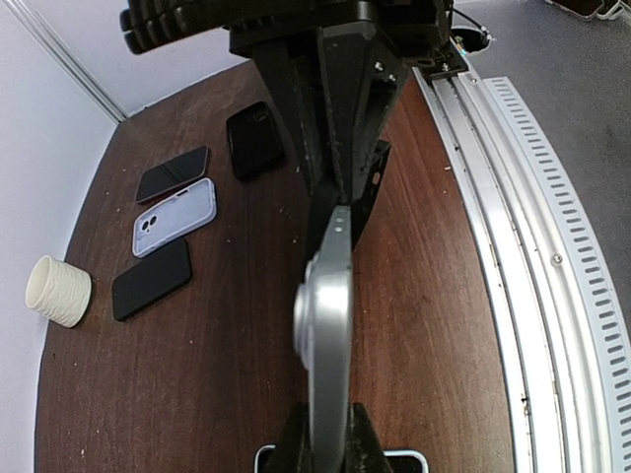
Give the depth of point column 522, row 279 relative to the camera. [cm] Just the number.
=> 27
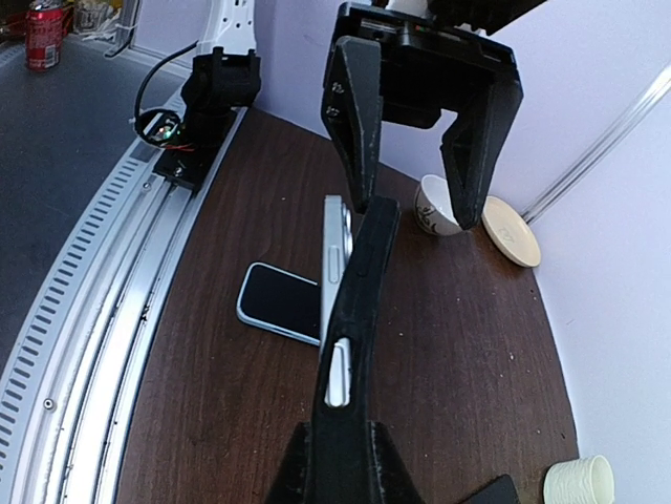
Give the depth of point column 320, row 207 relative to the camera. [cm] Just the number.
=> 52
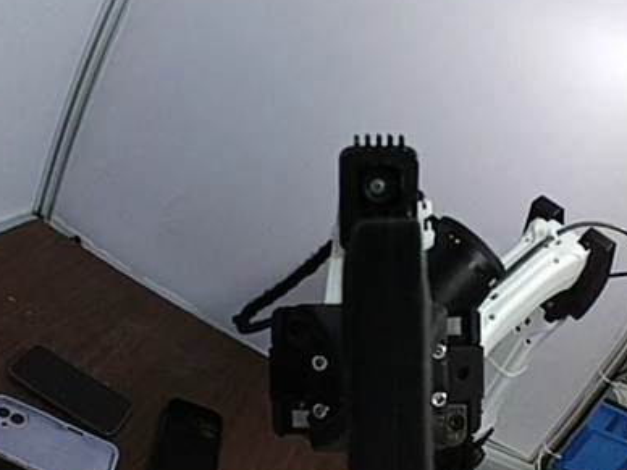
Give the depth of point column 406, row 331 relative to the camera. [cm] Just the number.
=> 8
